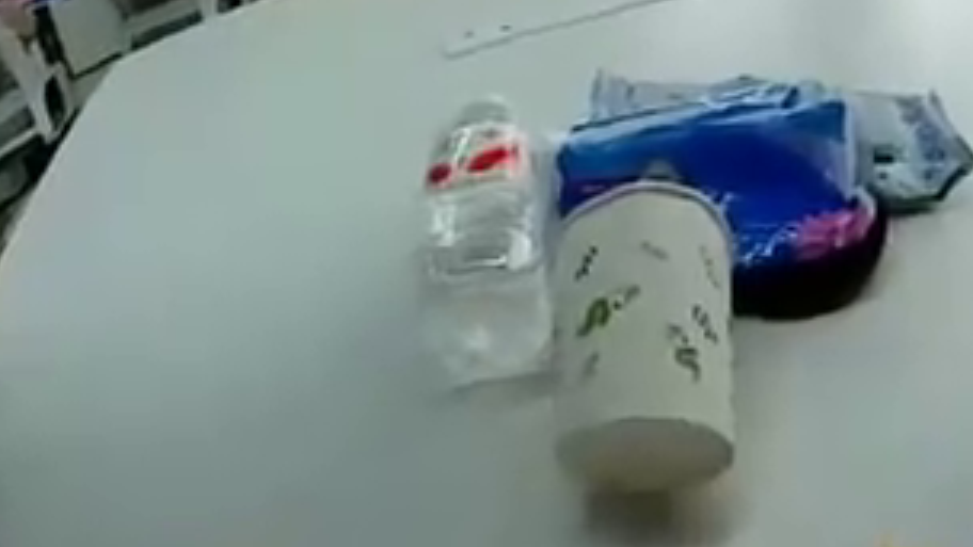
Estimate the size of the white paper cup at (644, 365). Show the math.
True span ≈ 9.8 cm
Opposite edges: (641, 183), (647, 490)
Span in pixels = √((647 - 641)² + (490 - 183)²) = 307 px
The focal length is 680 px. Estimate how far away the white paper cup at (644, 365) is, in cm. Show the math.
Distance = focal length · true span / span in pixels = 680 · 9.8 / 307 = 21.7 cm
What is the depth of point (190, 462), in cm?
24.6
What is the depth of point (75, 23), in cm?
362.5
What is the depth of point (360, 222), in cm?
36.9
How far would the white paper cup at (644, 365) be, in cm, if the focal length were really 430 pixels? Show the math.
Distance = focal length · true span / span in pixels = 430 · 9.8 / 307 = 13.7 cm
